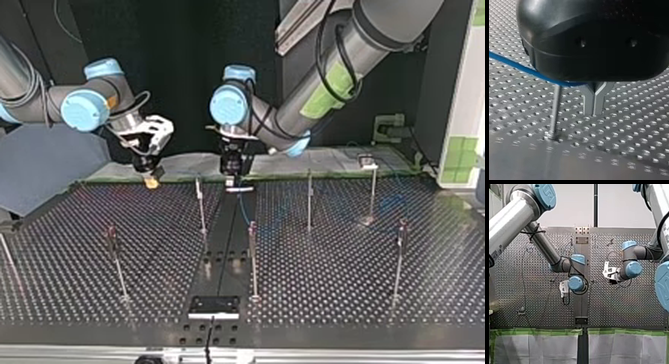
- Quick sanity check: the surface at (648, 137) more than 9 in out from the camera? Answer yes or no.
- yes
- Quick sanity check: the thin metal post at (554, 108) more than 20 in out from the camera? Answer yes or no.
- no
- Quick sanity check: the surface at (665, 85) more than 7 in out from the camera? Answer yes or no.
- yes
- Quick sanity check: the surface at (511, 10) more than 40 in out from the camera? Answer yes or no.
- no
- Quick sanity check: the surface at (581, 149) more than 5 in out from the camera? Answer yes or no.
- yes
- Quick sanity check: the surface at (545, 148) more than 7 in out from the camera? Answer yes or no.
- yes
- Say the depth of the surface at (496, 127).
- The depth is 11.3 in.
- What's the distance from my viewpoint to the surface at (642, 82)?
- I'd estimate 17.2 in.
